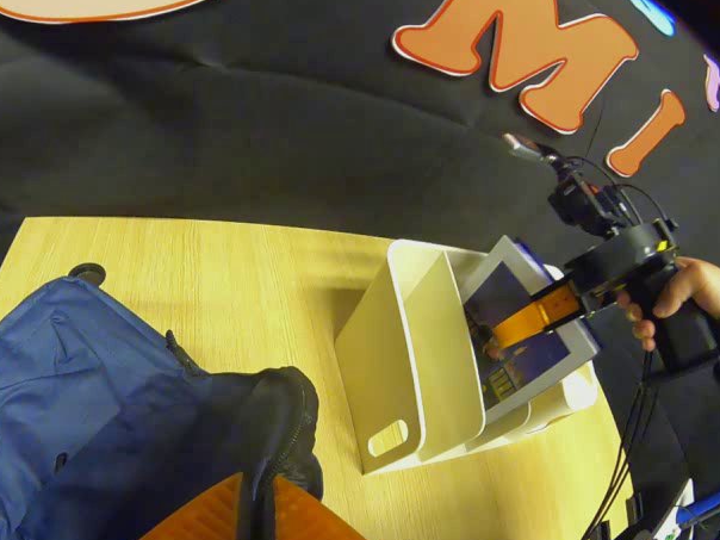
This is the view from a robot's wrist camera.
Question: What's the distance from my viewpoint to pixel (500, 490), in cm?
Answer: 45.0

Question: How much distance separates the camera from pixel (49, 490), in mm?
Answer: 165

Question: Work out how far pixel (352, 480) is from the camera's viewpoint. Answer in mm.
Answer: 384

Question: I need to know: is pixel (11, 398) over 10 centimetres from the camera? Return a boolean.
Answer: True

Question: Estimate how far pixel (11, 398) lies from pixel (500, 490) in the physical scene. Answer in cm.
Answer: 61.4

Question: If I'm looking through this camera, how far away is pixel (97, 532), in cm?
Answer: 16.4

